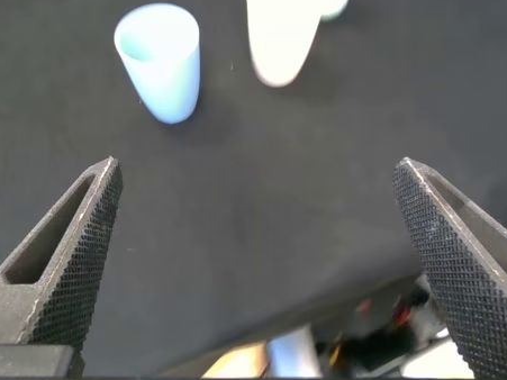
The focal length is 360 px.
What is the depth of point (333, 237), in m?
0.349
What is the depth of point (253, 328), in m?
0.320
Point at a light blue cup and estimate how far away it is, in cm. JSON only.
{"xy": [156, 37], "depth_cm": 37.0}
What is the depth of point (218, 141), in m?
0.400
